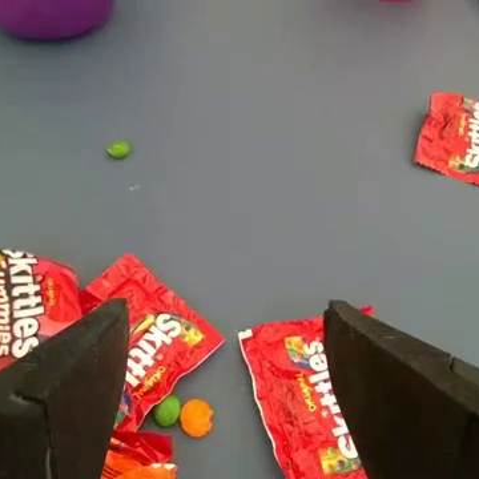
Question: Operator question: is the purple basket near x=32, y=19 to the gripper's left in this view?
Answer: Yes.

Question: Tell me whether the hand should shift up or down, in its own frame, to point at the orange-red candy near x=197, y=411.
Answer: down

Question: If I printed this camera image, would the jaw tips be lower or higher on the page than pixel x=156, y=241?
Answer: Lower.

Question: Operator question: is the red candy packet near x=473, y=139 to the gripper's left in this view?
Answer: No.

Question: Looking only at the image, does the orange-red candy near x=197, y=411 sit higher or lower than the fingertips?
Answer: Lower.

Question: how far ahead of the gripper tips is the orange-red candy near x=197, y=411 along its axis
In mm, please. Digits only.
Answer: 66

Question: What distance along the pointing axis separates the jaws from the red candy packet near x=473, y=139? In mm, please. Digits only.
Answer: 216

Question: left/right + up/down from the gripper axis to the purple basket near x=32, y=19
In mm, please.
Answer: 132 left; 101 up

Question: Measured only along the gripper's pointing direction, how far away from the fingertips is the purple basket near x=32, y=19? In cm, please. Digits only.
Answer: 27.1

